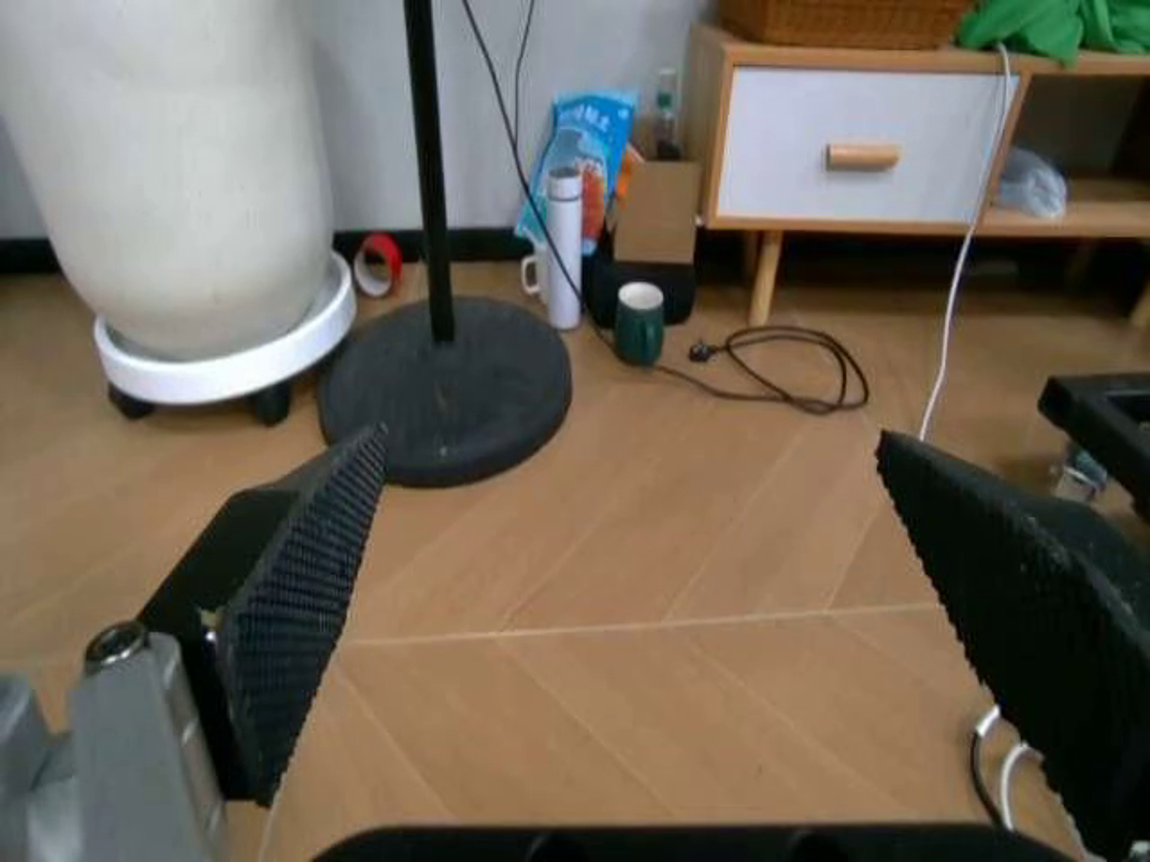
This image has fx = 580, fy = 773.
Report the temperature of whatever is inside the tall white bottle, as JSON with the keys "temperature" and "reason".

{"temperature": null, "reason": "The photo can't show how hot or cold the bottle's contents are."}

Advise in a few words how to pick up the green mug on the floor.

Grip its sides gently, keeping it upright.

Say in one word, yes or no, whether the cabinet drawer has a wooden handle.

Yes

The dark green mug @ x=638, y=324: how wide? Answer in cm.

8.6

